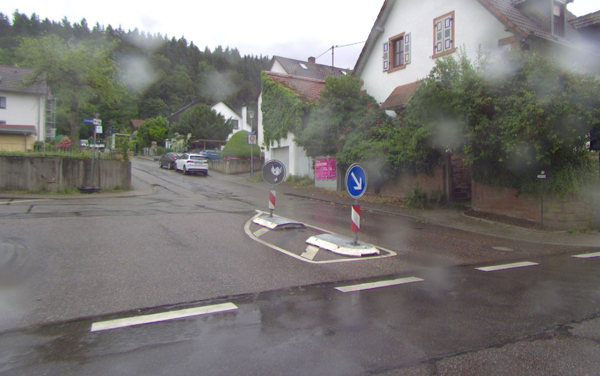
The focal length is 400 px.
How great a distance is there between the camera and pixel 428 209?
13929 mm

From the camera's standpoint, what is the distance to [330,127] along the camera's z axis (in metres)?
19.2

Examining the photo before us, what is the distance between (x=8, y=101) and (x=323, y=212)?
2175 inches

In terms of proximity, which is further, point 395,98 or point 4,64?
point 4,64

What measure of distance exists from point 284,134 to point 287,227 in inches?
620

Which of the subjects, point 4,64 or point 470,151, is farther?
point 4,64

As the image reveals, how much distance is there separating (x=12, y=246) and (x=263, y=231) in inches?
217

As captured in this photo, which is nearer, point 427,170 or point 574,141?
point 574,141

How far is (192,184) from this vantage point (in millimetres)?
30015

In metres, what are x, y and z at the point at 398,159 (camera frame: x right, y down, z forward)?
(4.01, -1.12, 16.27)

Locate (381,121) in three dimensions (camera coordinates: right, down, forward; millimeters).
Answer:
(3752, -2920, 18387)

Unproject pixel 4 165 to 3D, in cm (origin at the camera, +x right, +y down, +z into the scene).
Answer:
(-1060, -79, 1453)

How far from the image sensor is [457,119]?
11950mm

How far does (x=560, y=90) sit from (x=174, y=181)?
19.2 metres

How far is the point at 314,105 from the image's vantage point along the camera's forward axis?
949 inches

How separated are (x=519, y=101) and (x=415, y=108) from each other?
311cm

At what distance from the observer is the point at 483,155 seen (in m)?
12.7

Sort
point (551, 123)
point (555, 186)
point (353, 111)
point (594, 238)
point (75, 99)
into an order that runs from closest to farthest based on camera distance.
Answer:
point (594, 238)
point (551, 123)
point (555, 186)
point (353, 111)
point (75, 99)

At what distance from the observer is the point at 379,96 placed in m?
20.2

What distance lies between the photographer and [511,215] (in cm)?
1282

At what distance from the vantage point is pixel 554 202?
11.9 m

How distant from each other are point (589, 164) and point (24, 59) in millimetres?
24224

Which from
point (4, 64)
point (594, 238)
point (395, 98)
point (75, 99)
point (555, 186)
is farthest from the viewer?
point (4, 64)
